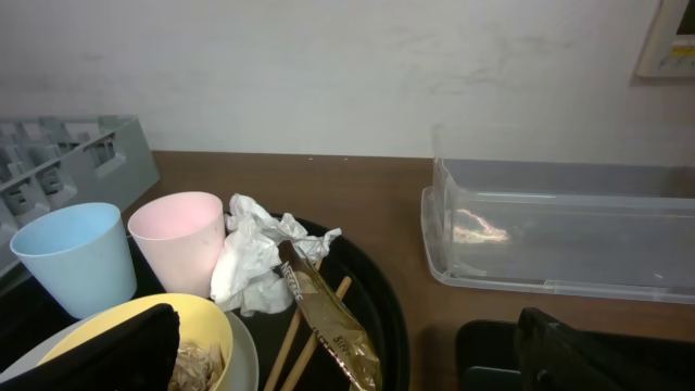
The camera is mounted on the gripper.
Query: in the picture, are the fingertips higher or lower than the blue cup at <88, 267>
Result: lower
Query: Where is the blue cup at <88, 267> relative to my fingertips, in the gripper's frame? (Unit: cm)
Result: left 20.7 centimetres; down 9.9 centimetres; forward 15.7 centimetres
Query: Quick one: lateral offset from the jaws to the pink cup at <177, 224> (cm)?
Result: left 16.1 centimetres
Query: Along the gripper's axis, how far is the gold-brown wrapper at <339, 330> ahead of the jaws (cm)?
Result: 12.8 centimetres
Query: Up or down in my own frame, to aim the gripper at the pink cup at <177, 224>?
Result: down
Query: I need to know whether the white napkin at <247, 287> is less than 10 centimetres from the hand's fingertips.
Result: no
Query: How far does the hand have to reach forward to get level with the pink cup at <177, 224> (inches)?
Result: 8.7 inches
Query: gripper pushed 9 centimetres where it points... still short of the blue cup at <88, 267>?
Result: yes
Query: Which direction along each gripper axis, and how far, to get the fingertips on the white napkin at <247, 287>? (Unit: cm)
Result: left 8.8 centimetres; down 13.4 centimetres; forward 17.8 centimetres
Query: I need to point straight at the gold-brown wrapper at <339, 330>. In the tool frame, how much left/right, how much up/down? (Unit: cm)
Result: left 0.5 centimetres; down 13.3 centimetres
